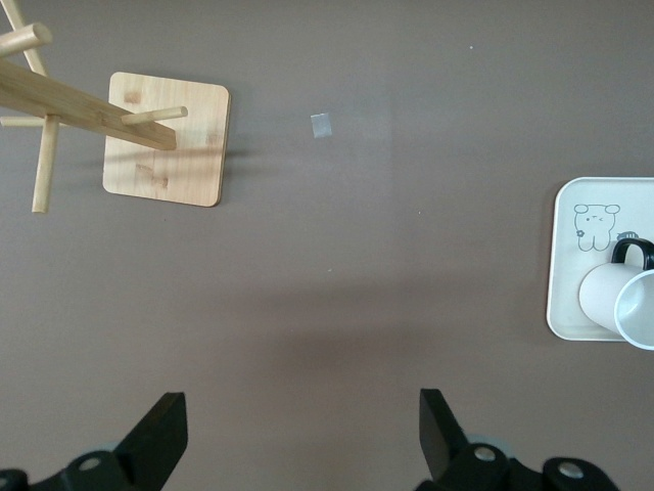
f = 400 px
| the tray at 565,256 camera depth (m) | 0.532 |
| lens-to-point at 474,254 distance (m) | 0.539 |
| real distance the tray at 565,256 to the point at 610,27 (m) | 0.295 |
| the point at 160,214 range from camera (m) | 0.552 |
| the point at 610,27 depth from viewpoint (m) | 0.498 |
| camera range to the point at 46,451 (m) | 0.603 |
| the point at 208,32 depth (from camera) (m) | 0.521 |
